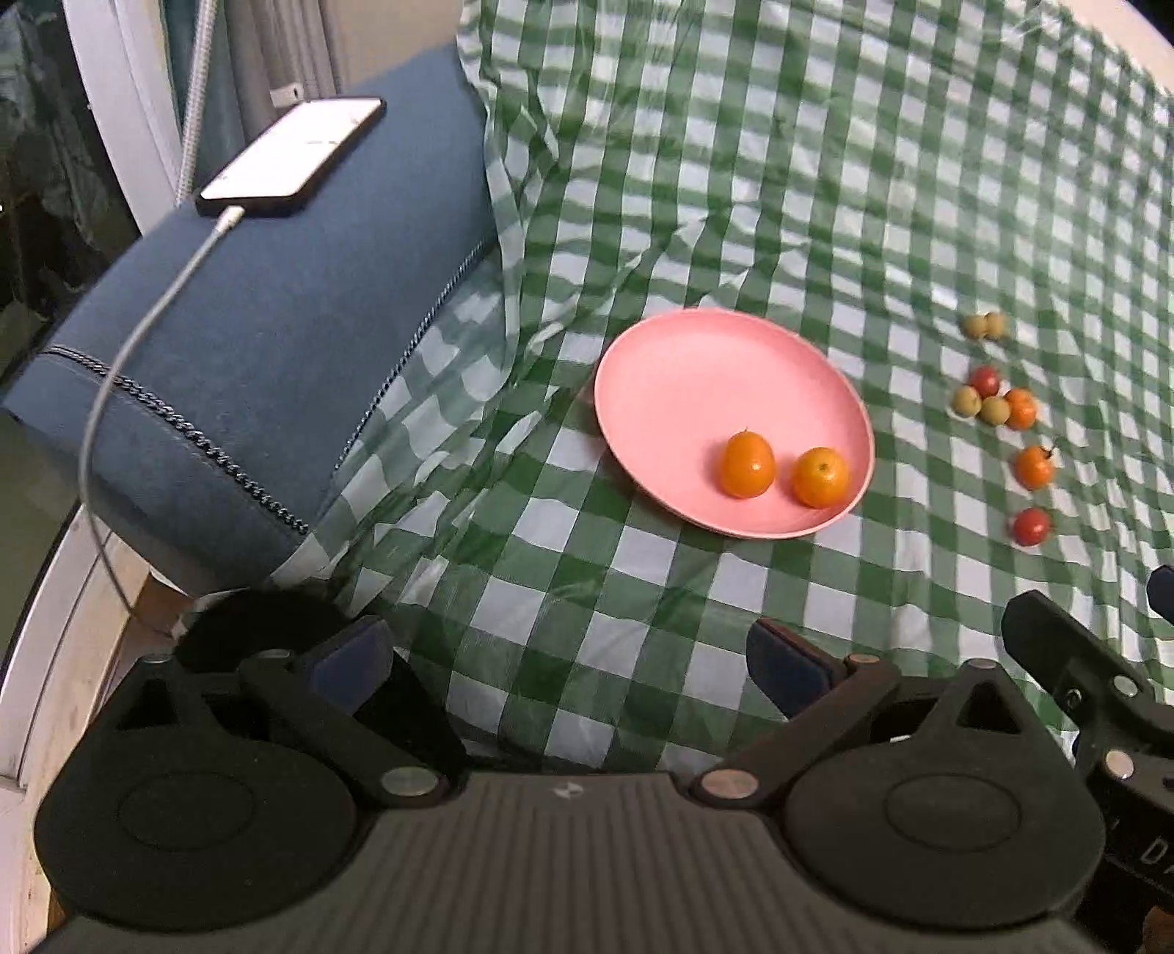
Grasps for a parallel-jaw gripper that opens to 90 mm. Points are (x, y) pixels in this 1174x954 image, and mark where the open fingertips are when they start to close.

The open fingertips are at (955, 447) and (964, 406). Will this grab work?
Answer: No

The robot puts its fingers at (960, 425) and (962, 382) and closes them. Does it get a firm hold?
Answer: Yes

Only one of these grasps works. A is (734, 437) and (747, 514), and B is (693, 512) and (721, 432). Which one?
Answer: A

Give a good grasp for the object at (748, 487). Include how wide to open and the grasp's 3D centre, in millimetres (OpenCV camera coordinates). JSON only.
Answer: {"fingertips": [[696, 506], [783, 448]], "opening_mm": 81, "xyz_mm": [108, -9, 333]}

